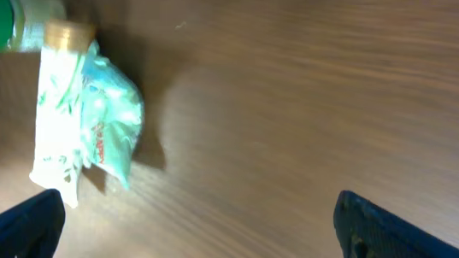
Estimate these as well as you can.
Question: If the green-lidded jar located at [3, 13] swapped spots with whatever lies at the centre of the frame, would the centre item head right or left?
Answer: left

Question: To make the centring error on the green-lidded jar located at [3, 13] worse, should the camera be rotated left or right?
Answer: right

